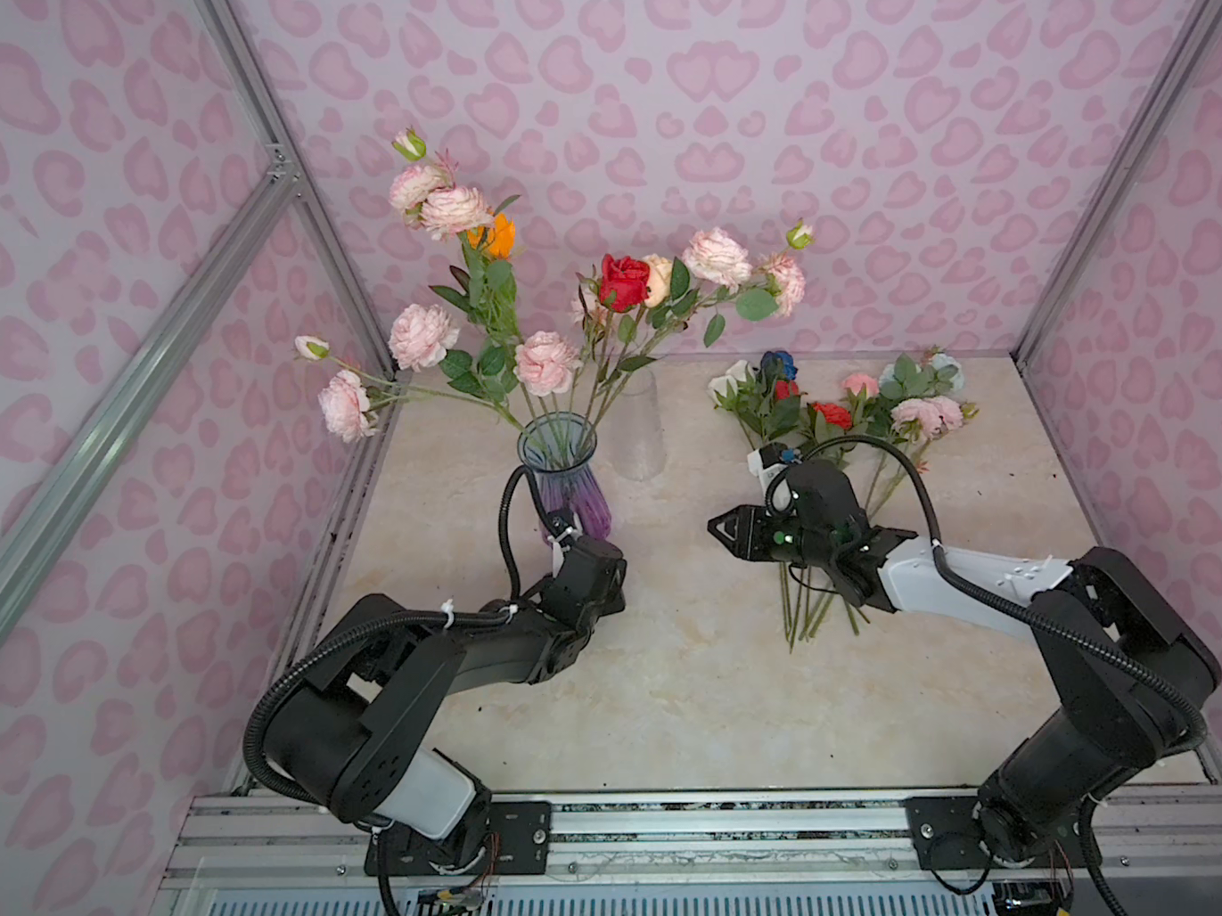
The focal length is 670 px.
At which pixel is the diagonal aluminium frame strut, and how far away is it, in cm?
(272, 200), 88.5 cm
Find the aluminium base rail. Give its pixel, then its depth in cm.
(1138, 833), 75.6 cm
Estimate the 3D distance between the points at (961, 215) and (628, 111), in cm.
54.2
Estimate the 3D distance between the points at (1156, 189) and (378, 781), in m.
1.16
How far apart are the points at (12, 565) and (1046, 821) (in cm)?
91.8
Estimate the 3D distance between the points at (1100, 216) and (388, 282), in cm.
114.5
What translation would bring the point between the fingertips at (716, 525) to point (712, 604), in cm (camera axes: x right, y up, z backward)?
-0.3, -11.6, -3.2
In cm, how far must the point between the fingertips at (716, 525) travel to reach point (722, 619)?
13.6
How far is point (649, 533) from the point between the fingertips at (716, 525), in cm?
14.5
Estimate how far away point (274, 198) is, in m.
0.89
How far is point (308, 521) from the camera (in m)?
1.03
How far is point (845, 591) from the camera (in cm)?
69.2
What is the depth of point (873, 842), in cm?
75.0
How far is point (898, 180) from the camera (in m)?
1.01
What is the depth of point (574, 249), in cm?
109.9
